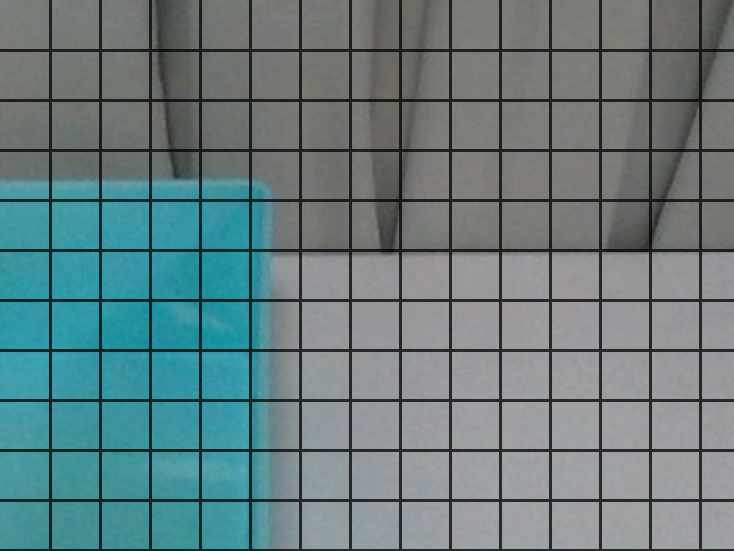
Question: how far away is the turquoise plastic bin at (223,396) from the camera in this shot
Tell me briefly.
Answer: About 512 mm from the camera.

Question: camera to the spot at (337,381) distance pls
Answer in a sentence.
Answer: It's about 547 mm away.

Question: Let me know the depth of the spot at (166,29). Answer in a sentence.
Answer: It's roughly 539 mm from the lens.

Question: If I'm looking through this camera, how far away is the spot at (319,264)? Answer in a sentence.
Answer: The camera is 655 mm from the spot at (319,264).

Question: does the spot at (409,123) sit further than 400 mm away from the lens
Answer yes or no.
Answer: yes

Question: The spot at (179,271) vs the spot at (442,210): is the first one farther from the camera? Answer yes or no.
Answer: no

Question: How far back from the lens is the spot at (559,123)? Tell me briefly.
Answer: Maybe 582 mm.

